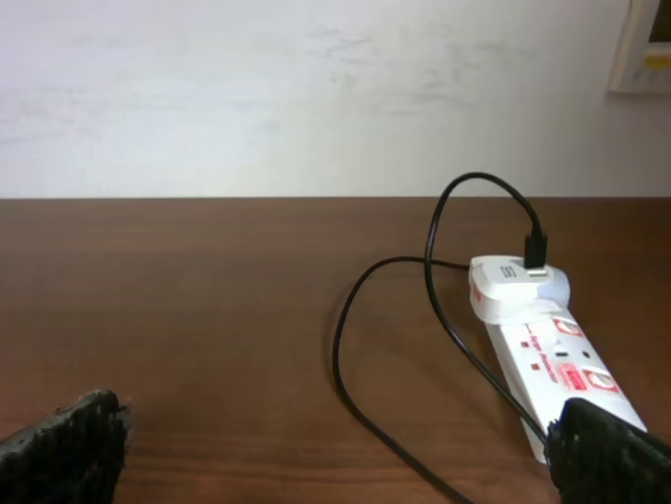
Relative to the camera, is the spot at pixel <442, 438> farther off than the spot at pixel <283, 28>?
Nope
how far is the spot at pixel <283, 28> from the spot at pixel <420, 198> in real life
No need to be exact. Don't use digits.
Twenty-seven centimetres
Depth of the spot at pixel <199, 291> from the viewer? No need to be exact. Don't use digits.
Forty-three centimetres
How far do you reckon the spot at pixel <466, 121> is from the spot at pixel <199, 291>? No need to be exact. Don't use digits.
Thirty-eight centimetres
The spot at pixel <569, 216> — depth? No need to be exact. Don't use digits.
Fifty-six centimetres
